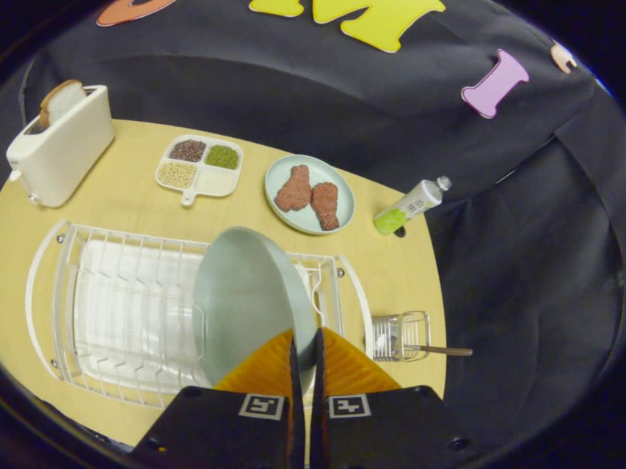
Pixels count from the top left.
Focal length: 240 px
- Figure out whether the spot at (403, 152) or the spot at (216, 76) is nearer the camera.
- the spot at (216, 76)
- I want to know how far the spot at (474, 170) is from the spot at (393, 325). Report lengths in meters. No need to be exact.
- 0.75 m
- From where the camera stands, is the spot at (248, 92) or the spot at (464, 337) closer?
- the spot at (248, 92)
- I'd like to know which is nearer the camera: the spot at (393, 325) or the spot at (474, 170).
- the spot at (393, 325)
- I'd like to know the distance between the spot at (403, 152) and the spot at (248, 92). Report lengths in meters. No need to be exact.
- 0.50 m
- What's the depth of the spot at (275, 102) in this frame, in meters? No need to be exact.
- 0.50 m
- how far is it the spot at (216, 76) to the spot at (464, 337)
Report lengths in meters. No need to be exact.
- 1.31 m
